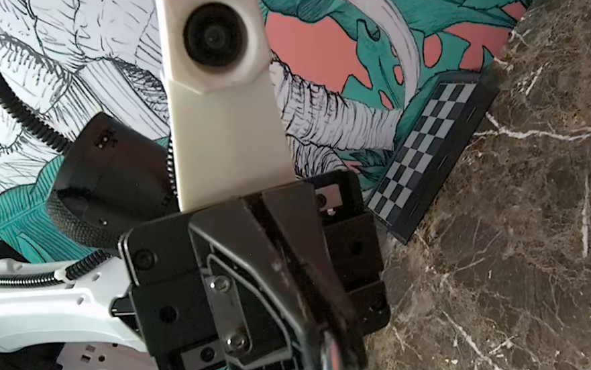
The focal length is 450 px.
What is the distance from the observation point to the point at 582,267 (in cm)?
37.1

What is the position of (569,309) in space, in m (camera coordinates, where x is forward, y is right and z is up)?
(0.363, 0.238, -0.102)

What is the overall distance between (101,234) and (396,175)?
20.81 inches

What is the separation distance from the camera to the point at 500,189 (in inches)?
20.55

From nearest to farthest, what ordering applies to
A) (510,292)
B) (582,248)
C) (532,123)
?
(582,248) < (510,292) < (532,123)

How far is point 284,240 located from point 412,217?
1.751ft

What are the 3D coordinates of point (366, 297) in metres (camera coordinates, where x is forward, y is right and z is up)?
(0.190, 0.031, -0.046)

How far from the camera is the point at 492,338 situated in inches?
16.70

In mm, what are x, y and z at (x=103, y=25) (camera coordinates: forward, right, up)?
(678, -264, 205)

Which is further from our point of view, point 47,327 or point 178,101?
point 47,327

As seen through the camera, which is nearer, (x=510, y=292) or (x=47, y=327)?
(x=47, y=327)

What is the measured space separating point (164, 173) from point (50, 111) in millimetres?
543

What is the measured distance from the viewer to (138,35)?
686 millimetres

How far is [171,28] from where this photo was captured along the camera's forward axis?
0.158 metres

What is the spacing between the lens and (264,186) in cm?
18.3

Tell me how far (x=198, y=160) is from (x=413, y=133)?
59.6 centimetres

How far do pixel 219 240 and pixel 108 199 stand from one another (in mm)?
114

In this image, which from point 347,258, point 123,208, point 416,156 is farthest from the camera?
point 416,156

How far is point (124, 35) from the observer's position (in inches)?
26.94

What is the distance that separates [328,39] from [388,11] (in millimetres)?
103

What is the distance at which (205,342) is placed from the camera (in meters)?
0.188

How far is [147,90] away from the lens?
70.9 cm

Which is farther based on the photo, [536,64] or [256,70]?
[536,64]
